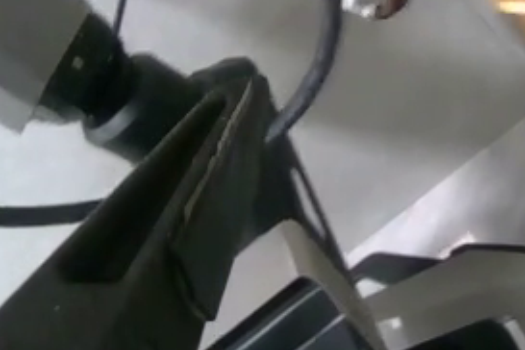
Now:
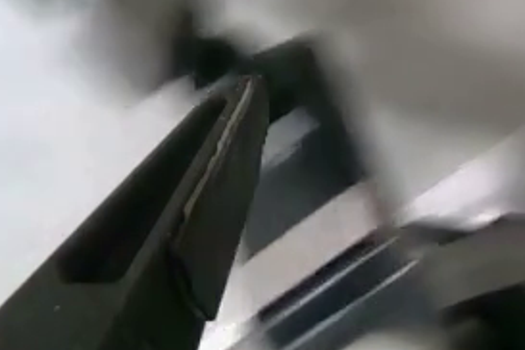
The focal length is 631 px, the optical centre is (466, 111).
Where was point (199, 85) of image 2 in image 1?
[89, 118]
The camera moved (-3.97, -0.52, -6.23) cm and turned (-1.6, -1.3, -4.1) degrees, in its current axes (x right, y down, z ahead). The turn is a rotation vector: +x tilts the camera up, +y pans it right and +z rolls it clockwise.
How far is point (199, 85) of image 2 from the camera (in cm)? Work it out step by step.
Same point in image 1: (89, 118)
Lens distortion: small
With the camera's turn undone = (89, 118) rotated by (1.6, 1.3, 4.1) degrees = (109, 74)
Shift in x = 109 - 199 = -90 px
Pixels from centre = 109 - 466 = -357 px
Depth = (focal length × move right - pixels from centre × move ahead) / shift = (631 × (-3.97) - (-357) × (-6.23)) / (-90) = (-2505.07 - 2224.11) / (-90) = -4729.18 / (-90) = 52.5 cm
